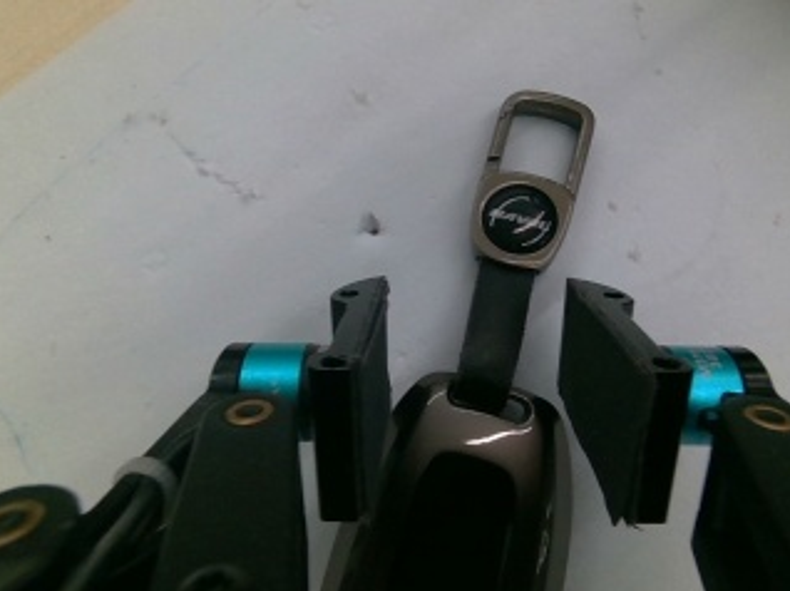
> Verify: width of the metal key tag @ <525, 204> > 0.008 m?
yes
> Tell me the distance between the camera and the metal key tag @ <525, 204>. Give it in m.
about 0.113 m
